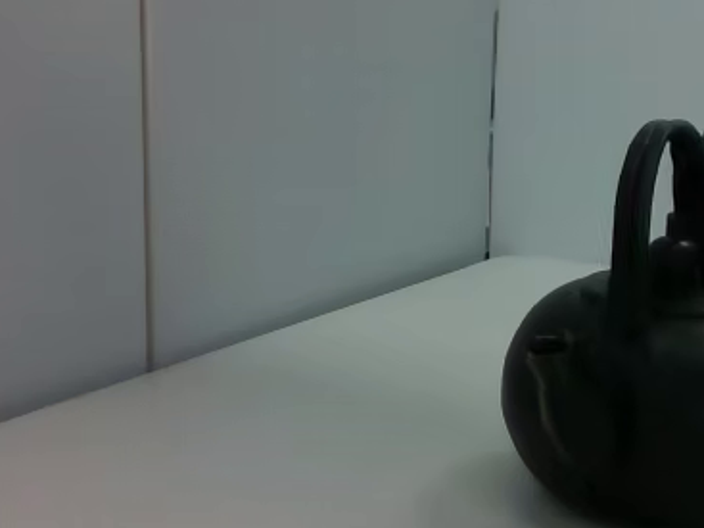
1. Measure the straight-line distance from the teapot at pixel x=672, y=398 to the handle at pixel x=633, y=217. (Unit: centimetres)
6.4 cm.
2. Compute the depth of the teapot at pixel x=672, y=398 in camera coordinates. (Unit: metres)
0.399 m.
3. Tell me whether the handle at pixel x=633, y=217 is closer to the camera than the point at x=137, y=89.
Yes.
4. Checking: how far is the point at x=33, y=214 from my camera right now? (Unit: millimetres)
567 mm.
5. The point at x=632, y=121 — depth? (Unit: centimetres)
87.2 cm.
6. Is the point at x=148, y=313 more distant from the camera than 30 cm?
Yes.
